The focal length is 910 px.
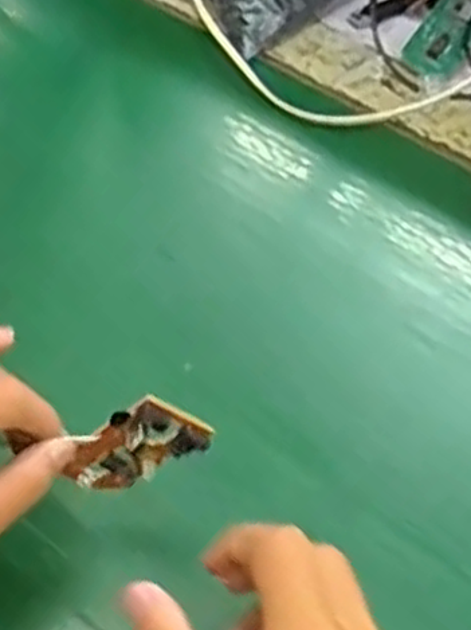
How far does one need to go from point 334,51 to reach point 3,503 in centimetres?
40.1

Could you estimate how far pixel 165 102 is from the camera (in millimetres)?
658

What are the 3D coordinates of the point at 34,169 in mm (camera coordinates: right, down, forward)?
(-149, -105, 676)

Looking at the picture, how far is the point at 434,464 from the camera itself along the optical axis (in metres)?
0.453

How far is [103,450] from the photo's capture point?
364 mm

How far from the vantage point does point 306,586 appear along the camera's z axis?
0.950 feet

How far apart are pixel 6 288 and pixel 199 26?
22.3cm

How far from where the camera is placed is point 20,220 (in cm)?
67.3

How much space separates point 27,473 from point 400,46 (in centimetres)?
41.0

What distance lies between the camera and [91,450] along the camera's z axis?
0.364m

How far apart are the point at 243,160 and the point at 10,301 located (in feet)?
0.649

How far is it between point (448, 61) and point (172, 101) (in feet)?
0.598

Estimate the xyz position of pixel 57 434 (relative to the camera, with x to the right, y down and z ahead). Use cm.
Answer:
(-7.1, 4.8, 35.3)

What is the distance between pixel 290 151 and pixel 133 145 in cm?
13.8

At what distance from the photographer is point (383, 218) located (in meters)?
0.534

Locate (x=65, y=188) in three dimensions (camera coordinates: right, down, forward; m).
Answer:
(-0.125, -0.090, 0.672)

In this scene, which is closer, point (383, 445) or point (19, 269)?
point (383, 445)

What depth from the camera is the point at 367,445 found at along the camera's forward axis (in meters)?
0.469

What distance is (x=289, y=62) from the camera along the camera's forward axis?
24.20 inches
